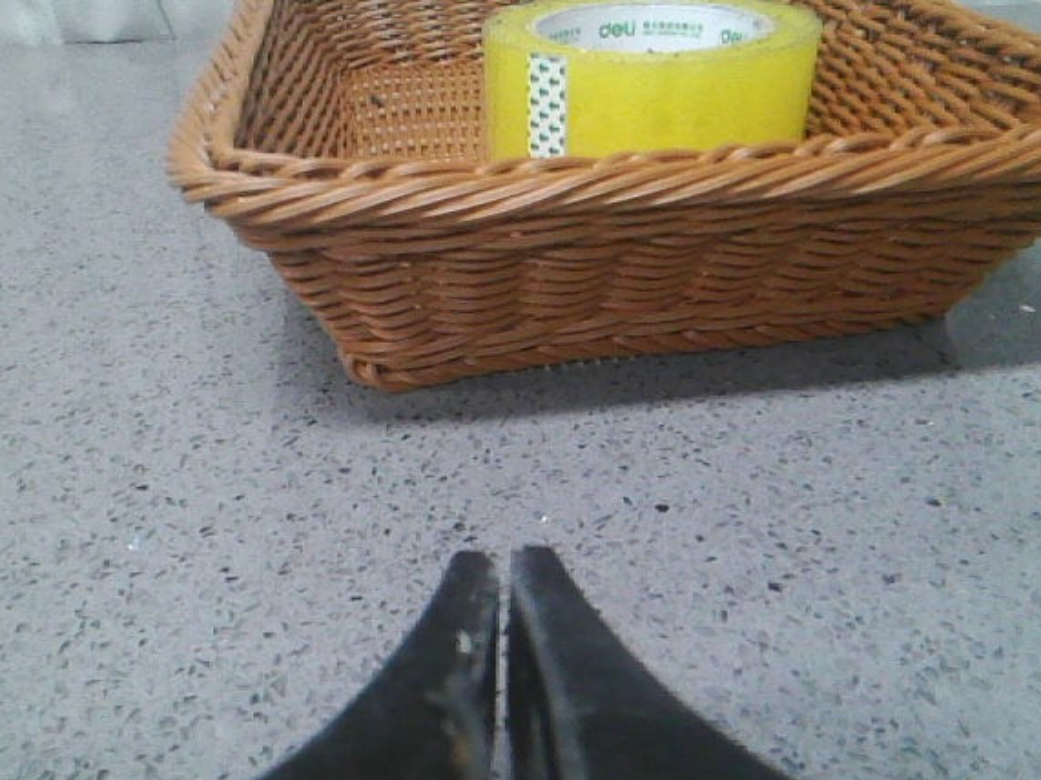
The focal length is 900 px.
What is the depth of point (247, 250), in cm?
31.4
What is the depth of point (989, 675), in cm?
16.3
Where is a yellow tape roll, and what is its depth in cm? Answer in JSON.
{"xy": [587, 77], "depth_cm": 26.4}
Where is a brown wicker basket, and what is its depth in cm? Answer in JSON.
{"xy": [445, 265], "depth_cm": 20.0}
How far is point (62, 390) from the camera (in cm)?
24.4
